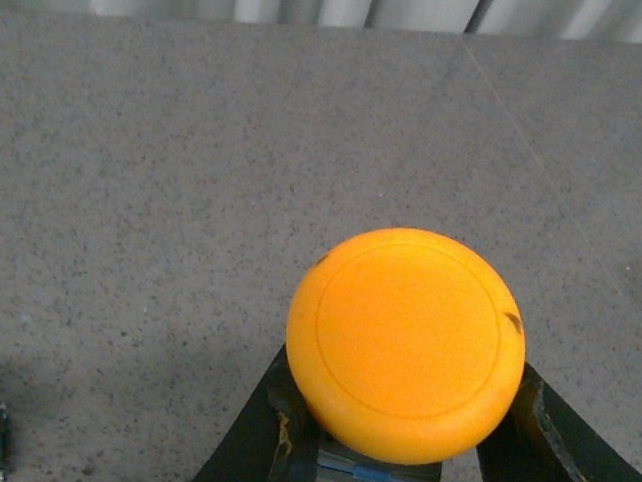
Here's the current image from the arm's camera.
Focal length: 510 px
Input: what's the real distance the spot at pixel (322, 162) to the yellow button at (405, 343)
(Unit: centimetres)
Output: Around 30.2 centimetres, point to point.
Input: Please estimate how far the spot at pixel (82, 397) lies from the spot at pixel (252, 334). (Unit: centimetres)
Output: About 8.5 centimetres, straight-line.
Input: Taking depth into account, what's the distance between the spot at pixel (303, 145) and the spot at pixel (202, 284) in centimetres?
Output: Around 13.7 centimetres.
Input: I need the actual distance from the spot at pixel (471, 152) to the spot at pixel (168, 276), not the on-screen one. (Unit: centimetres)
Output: 25.9 centimetres or so.
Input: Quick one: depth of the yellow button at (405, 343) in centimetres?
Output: I'd say 7.5 centimetres.
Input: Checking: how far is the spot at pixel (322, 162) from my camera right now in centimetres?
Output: 36.8 centimetres from the camera.
